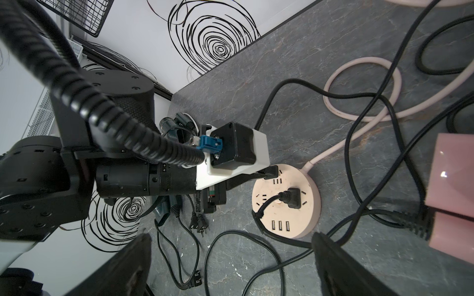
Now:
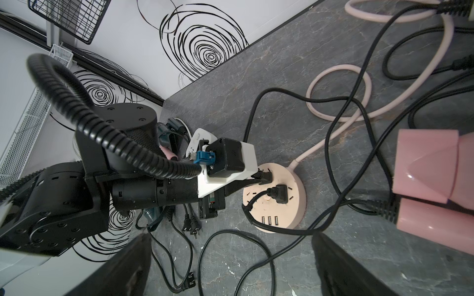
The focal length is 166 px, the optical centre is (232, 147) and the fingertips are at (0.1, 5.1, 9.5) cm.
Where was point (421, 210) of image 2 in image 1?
[459, 227]
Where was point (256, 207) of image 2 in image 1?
[266, 210]
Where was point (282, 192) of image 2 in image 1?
[295, 197]
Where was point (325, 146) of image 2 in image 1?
[345, 147]
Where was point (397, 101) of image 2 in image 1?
[434, 100]
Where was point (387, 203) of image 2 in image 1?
[417, 216]
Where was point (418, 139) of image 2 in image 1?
[461, 144]
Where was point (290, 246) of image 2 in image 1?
[303, 254]
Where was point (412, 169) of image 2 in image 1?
[451, 179]
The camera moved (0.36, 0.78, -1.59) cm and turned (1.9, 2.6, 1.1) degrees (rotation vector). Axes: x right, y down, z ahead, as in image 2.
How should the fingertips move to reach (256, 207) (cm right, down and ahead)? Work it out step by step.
Match in image 1: (266, 210)
Lens distortion: small
With the camera's turn undone = (266, 210) rotated by (-1.9, -2.6, -1.1) degrees = (260, 215)
Disparity in y = 215 - 207 = 8 px, too small to triangulate
Estimated depth: about 29.3 cm
Right of the camera: about 4.3 cm
Down from the camera: about 9.9 cm
From the fingertips = (right, down, depth) - fingertips = (4.3, 9.9, 29.3) - (0.1, 5.1, 9.5) = (4.2, 4.8, 19.8) cm
Would closing now pinch that exact spot? no
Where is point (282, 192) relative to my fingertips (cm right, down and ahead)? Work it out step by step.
Match in image 1: (295, 197)
Lens distortion: small
With the camera's turn undone = (295, 197) rotated by (-1.9, -2.6, -1.1) degrees = (288, 201)
Disparity in y = 201 - 192 = 9 px, too small to triangulate
Estimated depth: about 25.8 cm
Right of the camera: about 7.9 cm
Down from the camera: about 6.6 cm
From the fingertips = (right, down, depth) - fingertips = (7.9, 6.6, 25.8) - (0.1, 5.1, 9.5) = (7.8, 1.5, 16.3) cm
Would closing now pinch that exact spot? no
